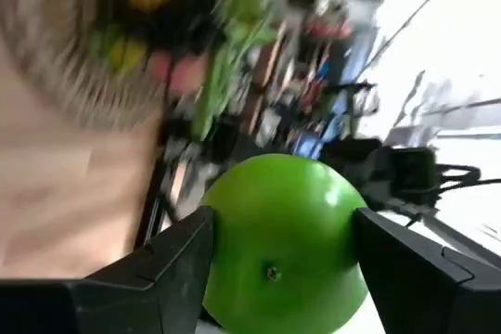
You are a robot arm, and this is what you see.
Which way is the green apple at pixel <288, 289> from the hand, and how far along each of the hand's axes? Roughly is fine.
Using the gripper's own axes, the move from the fingertips to the green apple at pixel <288, 289> is 0 in to the left, 0 in down and 1 in back.
